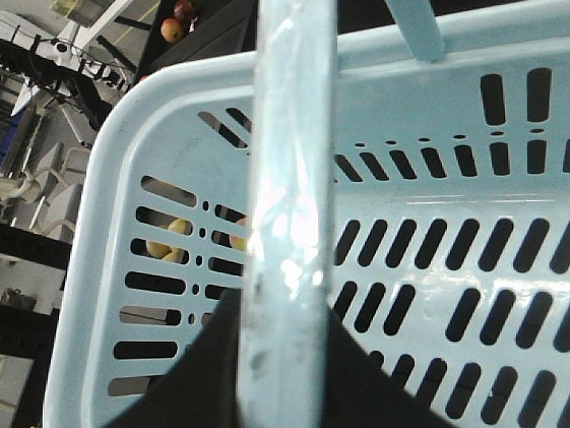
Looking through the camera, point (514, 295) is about 28.5 cm away.
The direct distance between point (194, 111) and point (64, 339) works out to 11.8 cm.
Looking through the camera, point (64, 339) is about 21.9 cm away.
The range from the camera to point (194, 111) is 24.0 cm.
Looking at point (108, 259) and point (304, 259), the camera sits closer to point (304, 259).
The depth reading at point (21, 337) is 73.4 cm.
